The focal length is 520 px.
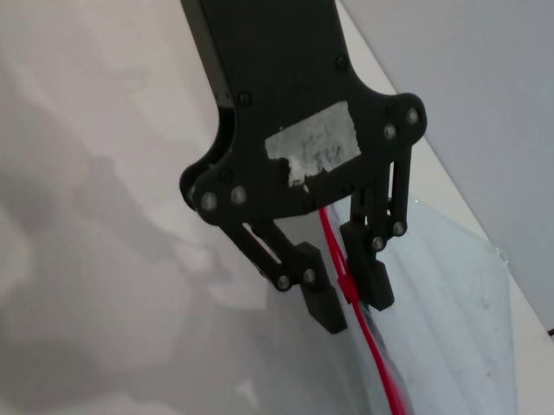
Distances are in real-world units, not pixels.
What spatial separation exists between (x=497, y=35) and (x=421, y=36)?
7.9 centimetres

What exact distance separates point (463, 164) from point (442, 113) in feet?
0.166

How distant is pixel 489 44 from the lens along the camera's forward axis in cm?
42.9

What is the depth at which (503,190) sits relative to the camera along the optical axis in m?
0.442

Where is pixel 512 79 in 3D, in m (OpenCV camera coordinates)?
(0.181, -0.102, 0.418)

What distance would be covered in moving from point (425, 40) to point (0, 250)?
1.289ft

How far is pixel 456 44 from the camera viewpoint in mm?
454

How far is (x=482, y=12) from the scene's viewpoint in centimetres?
42.9

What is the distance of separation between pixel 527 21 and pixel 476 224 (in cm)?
16.9

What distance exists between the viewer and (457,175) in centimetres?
47.7

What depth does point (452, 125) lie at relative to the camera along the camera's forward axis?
1.552 feet

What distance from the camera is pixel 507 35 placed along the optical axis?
1.360ft

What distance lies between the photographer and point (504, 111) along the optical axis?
42.8 cm

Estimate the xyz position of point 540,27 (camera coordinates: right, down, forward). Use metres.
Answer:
(0.191, -0.135, 0.392)

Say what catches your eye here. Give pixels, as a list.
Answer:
- zipper [371,343]
